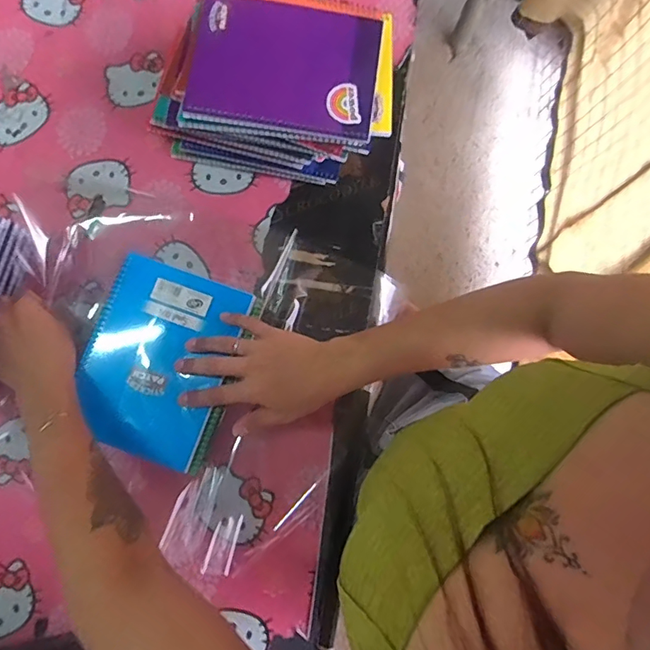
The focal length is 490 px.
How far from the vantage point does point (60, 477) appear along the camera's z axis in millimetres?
407

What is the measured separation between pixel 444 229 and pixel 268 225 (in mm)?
1136

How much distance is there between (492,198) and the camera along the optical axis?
164.2 centimetres

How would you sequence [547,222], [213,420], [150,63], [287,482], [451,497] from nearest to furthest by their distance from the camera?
[451,497], [213,420], [287,482], [150,63], [547,222]

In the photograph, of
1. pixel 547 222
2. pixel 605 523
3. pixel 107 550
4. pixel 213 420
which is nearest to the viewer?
pixel 605 523

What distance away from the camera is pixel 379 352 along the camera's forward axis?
492 mm

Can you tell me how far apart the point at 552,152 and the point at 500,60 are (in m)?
0.47

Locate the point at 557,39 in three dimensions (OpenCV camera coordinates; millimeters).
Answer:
(800, -985, 1675)

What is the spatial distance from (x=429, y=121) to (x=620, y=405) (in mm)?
1745

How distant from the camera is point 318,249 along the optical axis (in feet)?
2.04

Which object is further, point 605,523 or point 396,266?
point 396,266

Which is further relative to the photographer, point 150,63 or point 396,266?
point 396,266

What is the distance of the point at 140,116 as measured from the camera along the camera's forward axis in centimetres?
63.2

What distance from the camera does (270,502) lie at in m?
0.57

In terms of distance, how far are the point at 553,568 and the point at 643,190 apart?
108.0 centimetres

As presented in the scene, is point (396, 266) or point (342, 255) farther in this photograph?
point (396, 266)

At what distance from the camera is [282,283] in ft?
2.00

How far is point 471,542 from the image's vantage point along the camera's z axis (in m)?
0.25

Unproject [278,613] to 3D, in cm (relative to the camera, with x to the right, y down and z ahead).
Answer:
(-5.2, 32.2, 55.2)

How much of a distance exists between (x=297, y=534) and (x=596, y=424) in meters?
0.40

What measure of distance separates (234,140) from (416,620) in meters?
0.52

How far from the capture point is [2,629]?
530mm

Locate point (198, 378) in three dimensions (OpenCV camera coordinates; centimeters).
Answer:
(-13.6, 5.7, 52.0)
